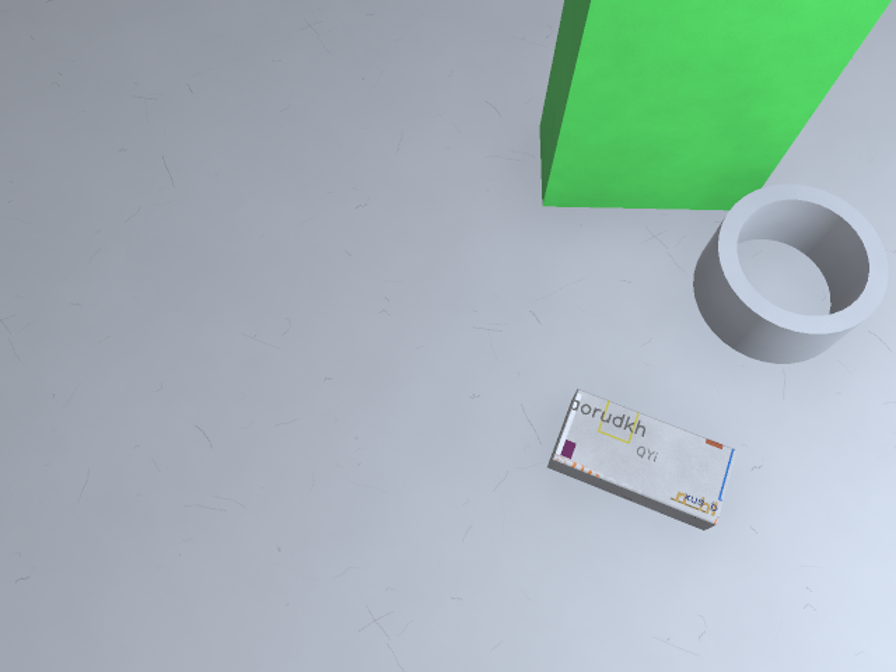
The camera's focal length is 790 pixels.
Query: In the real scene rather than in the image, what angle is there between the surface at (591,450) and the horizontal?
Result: 0°
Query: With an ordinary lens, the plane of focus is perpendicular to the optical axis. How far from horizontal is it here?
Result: 22°
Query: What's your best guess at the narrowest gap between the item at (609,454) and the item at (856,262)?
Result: 68 mm
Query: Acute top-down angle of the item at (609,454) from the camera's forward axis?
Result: 70°
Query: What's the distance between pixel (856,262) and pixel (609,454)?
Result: 191 mm
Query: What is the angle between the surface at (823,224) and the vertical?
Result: 0°
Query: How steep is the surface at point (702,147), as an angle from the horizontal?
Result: 90°
